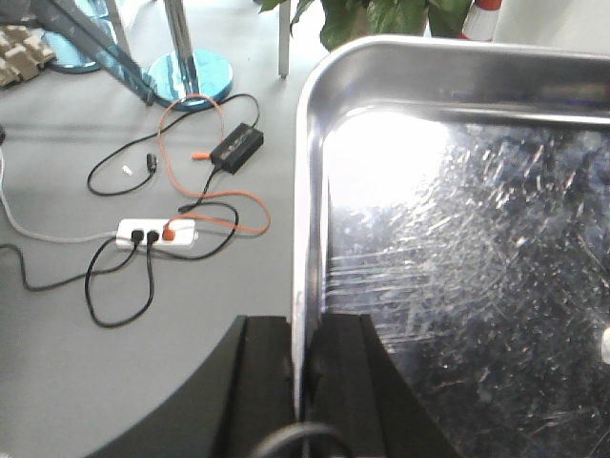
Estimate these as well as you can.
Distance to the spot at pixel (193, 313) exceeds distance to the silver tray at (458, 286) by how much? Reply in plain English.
That's about 40.7 inches.
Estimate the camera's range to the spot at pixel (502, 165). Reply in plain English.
The spot at pixel (502, 165) sits about 7.7 inches away.
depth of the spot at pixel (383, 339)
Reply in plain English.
Approximately 7.0 inches.
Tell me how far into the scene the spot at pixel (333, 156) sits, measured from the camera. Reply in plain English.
I'd say 8.0 inches.
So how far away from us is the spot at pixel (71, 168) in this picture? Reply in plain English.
Estimated at 61.6 inches.
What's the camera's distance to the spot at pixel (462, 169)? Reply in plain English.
Somewhere near 7.6 inches.
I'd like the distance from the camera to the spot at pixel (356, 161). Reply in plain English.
Close to 7.9 inches.
